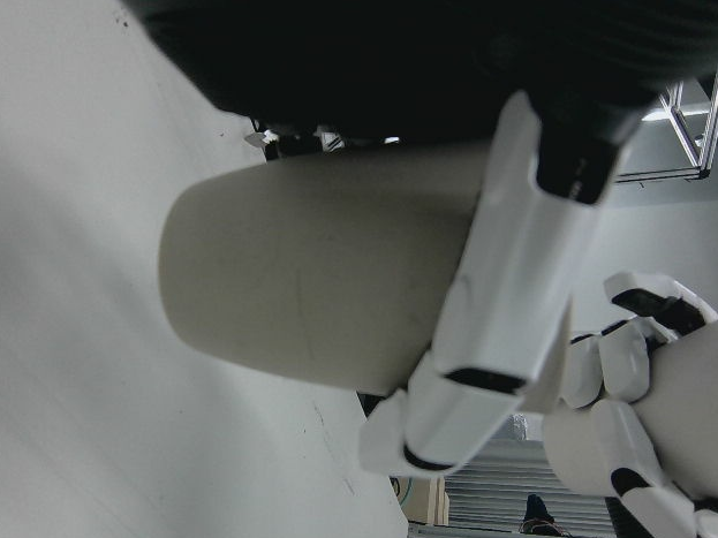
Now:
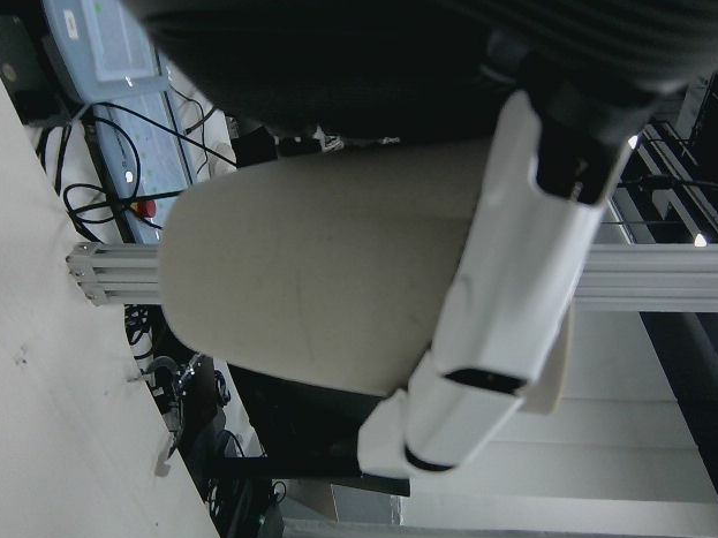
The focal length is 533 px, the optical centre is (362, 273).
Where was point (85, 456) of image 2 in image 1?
hidden
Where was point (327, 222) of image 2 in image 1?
moved
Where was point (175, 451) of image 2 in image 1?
hidden
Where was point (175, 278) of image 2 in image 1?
moved
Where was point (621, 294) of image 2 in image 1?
out of view
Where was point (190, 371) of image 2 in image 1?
hidden
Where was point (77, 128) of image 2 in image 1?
out of view
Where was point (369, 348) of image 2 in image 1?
moved
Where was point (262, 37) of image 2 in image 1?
on the gripper
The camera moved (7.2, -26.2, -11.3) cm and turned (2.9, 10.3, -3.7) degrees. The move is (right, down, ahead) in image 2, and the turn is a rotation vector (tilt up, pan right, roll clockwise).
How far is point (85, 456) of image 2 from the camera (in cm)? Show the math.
Match in image 1: hidden, so can't triangulate
Depth ≈ 57.9 cm
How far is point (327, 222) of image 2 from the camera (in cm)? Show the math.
Match in image 1: it moved, so can't triangulate
Depth ≈ 11.7 cm
